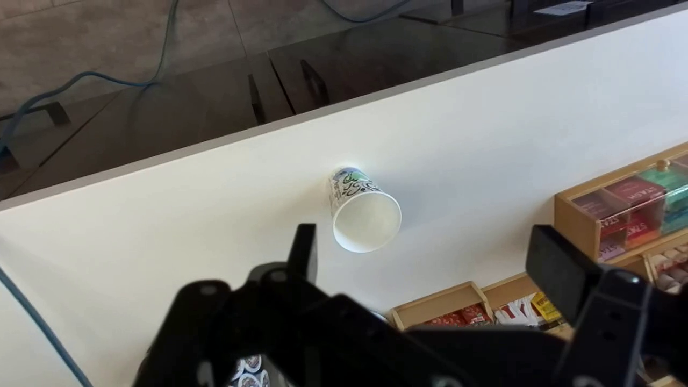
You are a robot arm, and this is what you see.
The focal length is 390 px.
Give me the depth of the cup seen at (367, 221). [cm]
Around 50.4 cm
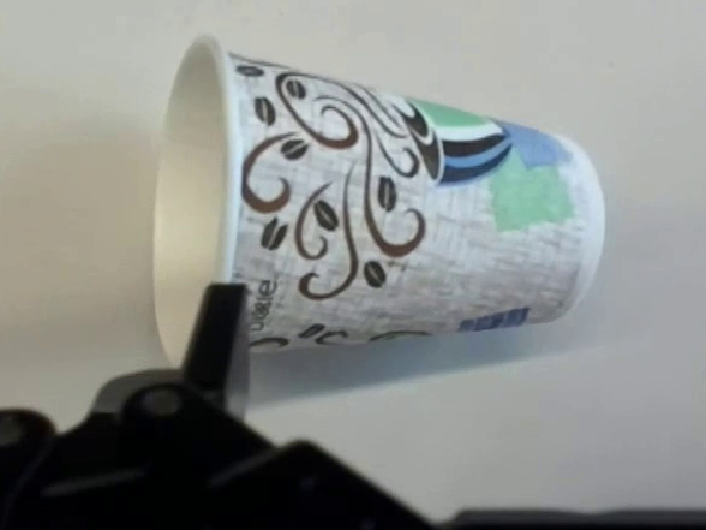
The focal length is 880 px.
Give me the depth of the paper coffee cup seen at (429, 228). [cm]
Around 21.2 cm
